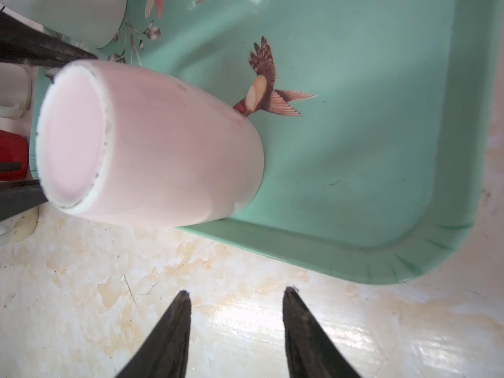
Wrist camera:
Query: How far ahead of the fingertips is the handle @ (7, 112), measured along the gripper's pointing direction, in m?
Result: 0.268m forward.
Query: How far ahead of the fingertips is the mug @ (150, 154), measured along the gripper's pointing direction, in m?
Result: 0.018m forward.
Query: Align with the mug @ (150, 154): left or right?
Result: Confirmed: left.
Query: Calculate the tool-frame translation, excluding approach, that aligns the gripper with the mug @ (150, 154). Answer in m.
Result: Go 0.035m left and 0.059m up.
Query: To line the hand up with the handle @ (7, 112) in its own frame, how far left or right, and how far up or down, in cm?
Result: Shift 35.3cm left and 3.2cm up.
